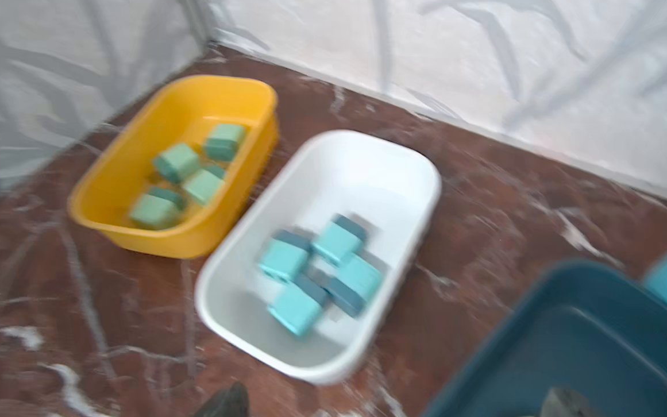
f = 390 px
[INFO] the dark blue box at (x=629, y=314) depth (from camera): 312 millimeters
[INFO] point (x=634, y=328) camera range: 313 millimeters
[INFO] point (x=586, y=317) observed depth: 345 millimeters
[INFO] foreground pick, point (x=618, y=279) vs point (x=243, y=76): point (x=618, y=279)
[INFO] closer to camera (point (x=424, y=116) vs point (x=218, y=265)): point (x=218, y=265)
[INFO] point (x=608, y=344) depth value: 329 millimeters
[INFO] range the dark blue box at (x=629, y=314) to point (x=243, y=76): 626 millimeters
